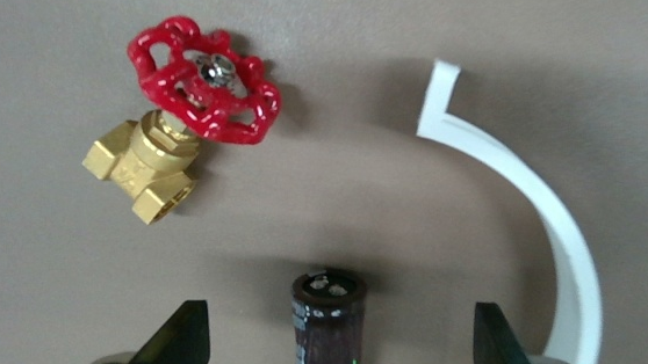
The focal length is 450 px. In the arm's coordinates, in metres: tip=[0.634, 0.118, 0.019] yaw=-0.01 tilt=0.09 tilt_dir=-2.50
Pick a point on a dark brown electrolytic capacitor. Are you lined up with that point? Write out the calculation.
Dark brown electrolytic capacitor: at (329, 349)
Where the gripper would land: (342, 322)
Gap right in the picture ≈ -0.006 m
Gap up in the picture ≈ -0.011 m
Picture right, in the arm's axes = (cos(yaw), sin(yaw)) = (cos(-0.01), sin(-0.01)) = (1.000, -0.010)
Picture up, in the arm's axes = (-sin(yaw), cos(yaw)) = (0.010, 1.000)
Move = gap right · picture right + gap up · picture up = -0.006 · (1.000, -0.010) + (-0.011) · (0.010, 1.000) = (-0.006, -0.011) m
Goal = tip + move = (0.634, 0.118) + (-0.006, -0.011) = (0.628, 0.107) m
Length of the move = √((-0.006)² + (-0.011)²) = 0.013 m
Lined up (within 0.02 m)? 0.013 < 0.02, so yes
